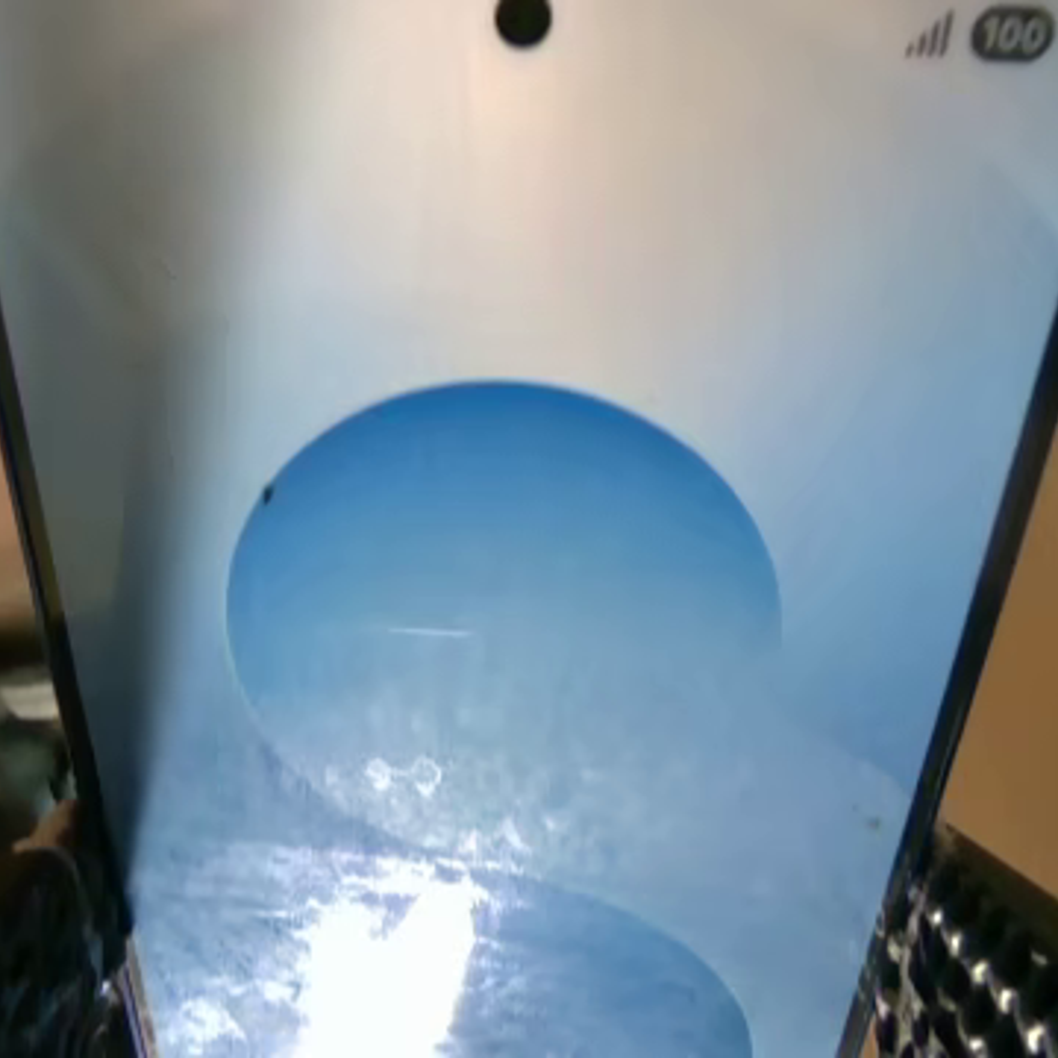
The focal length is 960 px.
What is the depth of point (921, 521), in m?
0.07
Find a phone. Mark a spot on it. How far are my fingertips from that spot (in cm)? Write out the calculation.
Where the fingertips would meet: at (498, 868), depth ≈ 9.5 cm
Phone: at (530, 312), depth ≈ 6.9 cm
Forward = object depth - fingertip depth = 6.9 - 9.5 = -2.6 cm
Right of the fingertips ≈ 0.3 cm
Down from the fingertips ≈ -4.9 cm
Total distance = sqrt(forward^2 + right^2 + down^2) = sqrt((-2.6)^2 + 0.3^2 + (-4.9)^2) = 5.6 cm
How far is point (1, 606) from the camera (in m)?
0.49
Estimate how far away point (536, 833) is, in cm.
8.7
